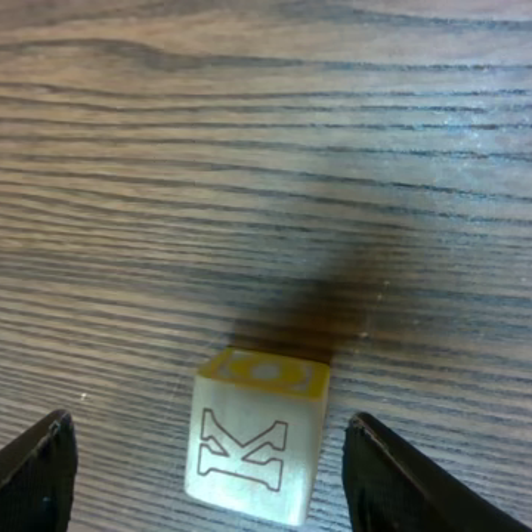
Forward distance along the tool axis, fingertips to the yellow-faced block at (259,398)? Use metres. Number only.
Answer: 0.014
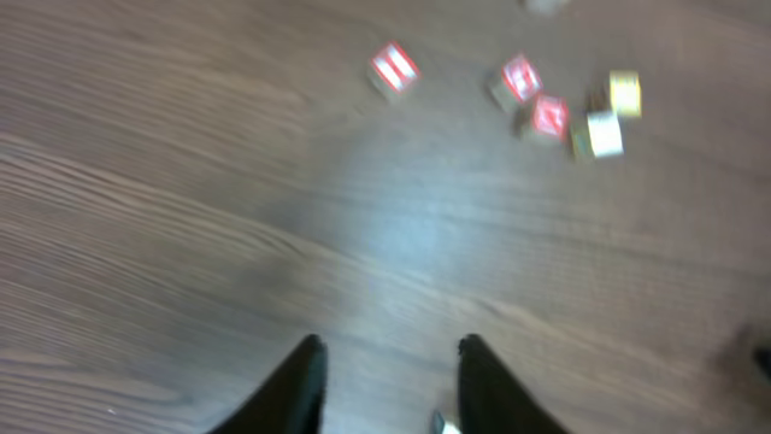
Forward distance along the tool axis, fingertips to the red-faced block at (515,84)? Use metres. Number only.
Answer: 0.295
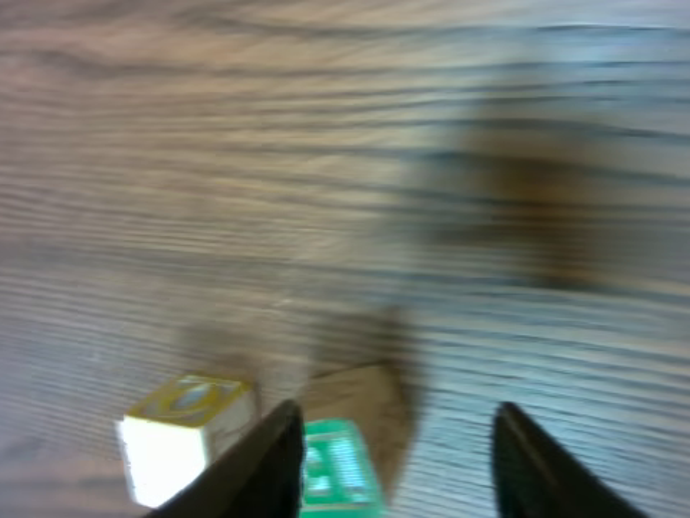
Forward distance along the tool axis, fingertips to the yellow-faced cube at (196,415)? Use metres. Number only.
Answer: 0.036
